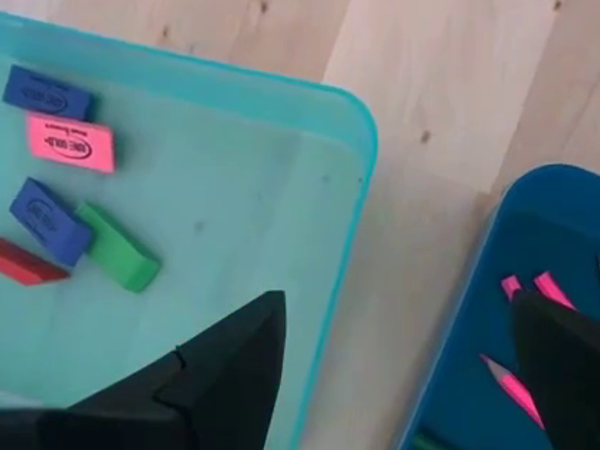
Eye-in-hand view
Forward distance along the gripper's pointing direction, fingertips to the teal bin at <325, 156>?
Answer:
12.7 centimeters
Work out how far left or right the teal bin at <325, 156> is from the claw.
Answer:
Left by 2.6 centimeters
